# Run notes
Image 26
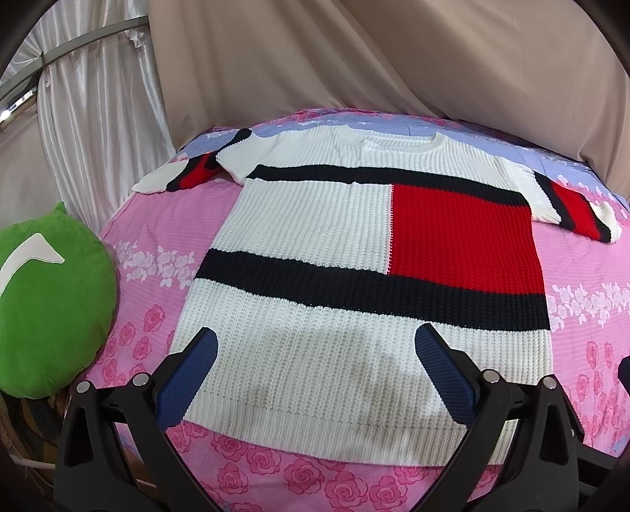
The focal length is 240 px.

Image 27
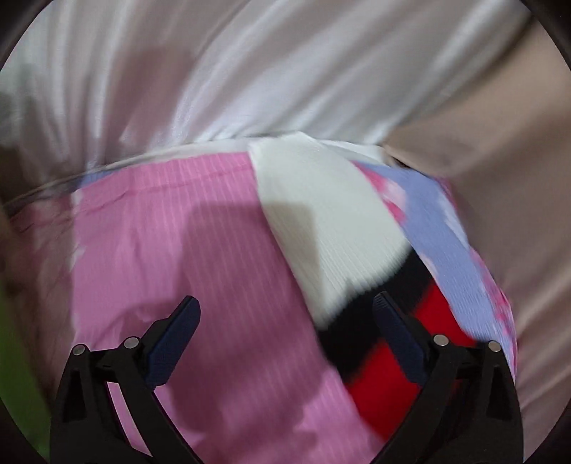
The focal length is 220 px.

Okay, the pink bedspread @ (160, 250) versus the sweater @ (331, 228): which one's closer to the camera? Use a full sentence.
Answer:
Weighing the pink bedspread @ (160, 250) against the sweater @ (331, 228) for camera distance, the nearer is the pink bedspread.
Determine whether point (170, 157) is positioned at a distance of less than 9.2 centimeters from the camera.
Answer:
No.
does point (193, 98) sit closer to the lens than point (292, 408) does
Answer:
No.
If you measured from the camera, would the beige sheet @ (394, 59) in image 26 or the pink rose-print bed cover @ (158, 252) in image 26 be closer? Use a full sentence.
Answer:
Between the beige sheet @ (394, 59) in image 26 and the pink rose-print bed cover @ (158, 252) in image 26, the one that comes first in depth is the pink rose-print bed cover.
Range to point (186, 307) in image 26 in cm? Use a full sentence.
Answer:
The distance from the camera to point (186, 307) in image 26 is 23.7 centimeters.
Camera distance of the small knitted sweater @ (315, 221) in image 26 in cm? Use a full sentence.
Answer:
The small knitted sweater @ (315, 221) in image 26 appears at a camera distance of 29.4 centimeters.
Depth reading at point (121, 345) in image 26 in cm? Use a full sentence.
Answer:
Measured from the camera, point (121, 345) in image 26 is 22.0 centimeters away.
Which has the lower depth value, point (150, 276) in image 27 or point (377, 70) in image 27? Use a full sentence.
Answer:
Of point (150, 276) in image 27 and point (377, 70) in image 27, the shallower in depth is point (150, 276) in image 27.
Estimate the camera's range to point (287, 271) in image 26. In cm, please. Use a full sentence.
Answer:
The estimated depth of point (287, 271) in image 26 from the camera is 25.4 centimeters.
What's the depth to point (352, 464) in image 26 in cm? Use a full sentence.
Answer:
The distance from the camera to point (352, 464) in image 26 is 13.6 centimeters.
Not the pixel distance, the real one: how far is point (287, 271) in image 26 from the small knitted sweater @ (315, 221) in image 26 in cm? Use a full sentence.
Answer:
Measured point to point, point (287, 271) in image 26 and the small knitted sweater @ (315, 221) in image 26 are 7.7 centimeters apart.
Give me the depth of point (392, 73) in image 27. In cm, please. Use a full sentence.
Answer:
Point (392, 73) in image 27 appears at a camera distance of 17.1 centimeters.
